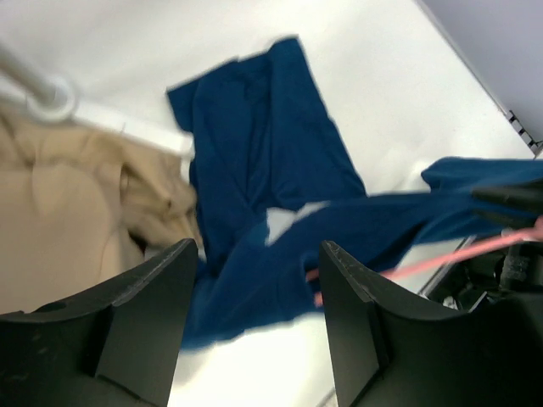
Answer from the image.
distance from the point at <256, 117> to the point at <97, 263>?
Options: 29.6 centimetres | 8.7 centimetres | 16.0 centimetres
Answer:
29.6 centimetres
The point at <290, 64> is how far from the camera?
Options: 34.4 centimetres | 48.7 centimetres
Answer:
48.7 centimetres
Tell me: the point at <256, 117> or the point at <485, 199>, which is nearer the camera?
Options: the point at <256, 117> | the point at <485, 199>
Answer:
the point at <485, 199>
